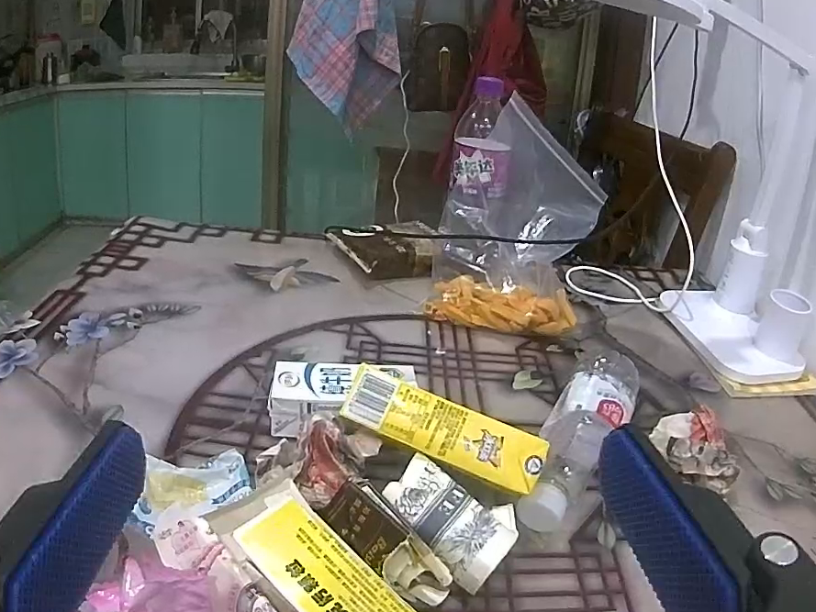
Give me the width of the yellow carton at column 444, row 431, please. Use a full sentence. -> The breadth of the yellow carton at column 444, row 431 is about 37 millimeters.
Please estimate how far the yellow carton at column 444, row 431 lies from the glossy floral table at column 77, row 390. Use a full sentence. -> distance from the yellow carton at column 444, row 431 to the glossy floral table at column 77, row 390 is roughly 311 millimeters
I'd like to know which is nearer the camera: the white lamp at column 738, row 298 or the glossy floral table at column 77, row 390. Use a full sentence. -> Comparing how far the white lamp at column 738, row 298 and the glossy floral table at column 77, row 390 are from the camera, the nearer is the glossy floral table.
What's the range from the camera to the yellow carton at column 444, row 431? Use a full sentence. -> The camera is separated from the yellow carton at column 444, row 431 by 336 millimeters.
